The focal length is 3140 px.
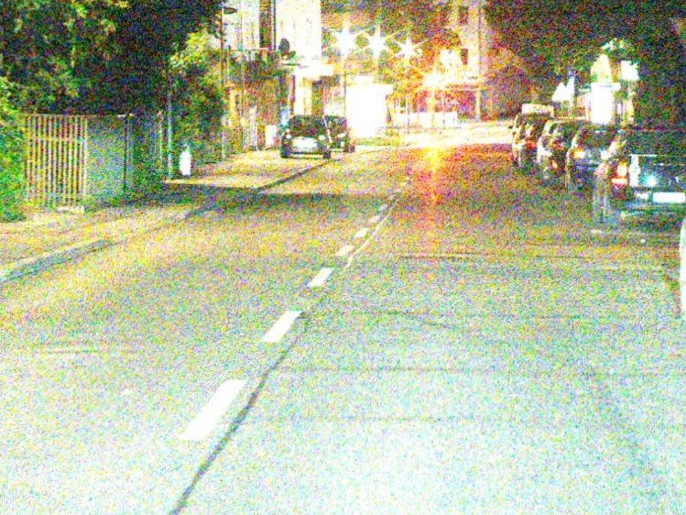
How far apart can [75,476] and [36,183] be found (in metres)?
31.2

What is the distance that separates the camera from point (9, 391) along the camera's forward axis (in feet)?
56.6

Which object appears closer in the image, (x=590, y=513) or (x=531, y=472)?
(x=590, y=513)

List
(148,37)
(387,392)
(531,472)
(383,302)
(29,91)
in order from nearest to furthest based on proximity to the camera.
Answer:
(531,472) < (387,392) < (383,302) < (29,91) < (148,37)

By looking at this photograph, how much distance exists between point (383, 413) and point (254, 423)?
0.71 m

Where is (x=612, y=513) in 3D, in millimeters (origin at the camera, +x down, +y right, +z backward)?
(959, 1014, -11816)

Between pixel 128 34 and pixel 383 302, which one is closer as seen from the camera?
pixel 383 302

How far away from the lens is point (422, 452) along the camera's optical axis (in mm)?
13820

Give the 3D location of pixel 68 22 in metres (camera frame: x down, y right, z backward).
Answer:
(-3.59, -4.23, -48.41)

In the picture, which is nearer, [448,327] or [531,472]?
[531,472]

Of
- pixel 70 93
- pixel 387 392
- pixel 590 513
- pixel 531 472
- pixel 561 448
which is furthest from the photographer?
pixel 70 93

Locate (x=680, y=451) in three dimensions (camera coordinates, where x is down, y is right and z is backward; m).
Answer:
(0.86, 1.49, -13.91)

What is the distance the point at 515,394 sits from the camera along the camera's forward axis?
54.6ft

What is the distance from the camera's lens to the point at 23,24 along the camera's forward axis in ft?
162

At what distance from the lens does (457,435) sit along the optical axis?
1452 cm

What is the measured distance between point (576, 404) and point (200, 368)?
2.95 m

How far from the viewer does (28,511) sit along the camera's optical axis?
12.0 meters

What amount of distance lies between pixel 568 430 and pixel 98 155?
34341mm

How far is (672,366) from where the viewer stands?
1856 centimetres

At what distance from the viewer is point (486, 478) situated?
1291cm

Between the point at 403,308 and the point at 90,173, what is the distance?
25.6m

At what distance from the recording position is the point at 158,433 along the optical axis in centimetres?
1475

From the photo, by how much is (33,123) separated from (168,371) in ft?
85.0
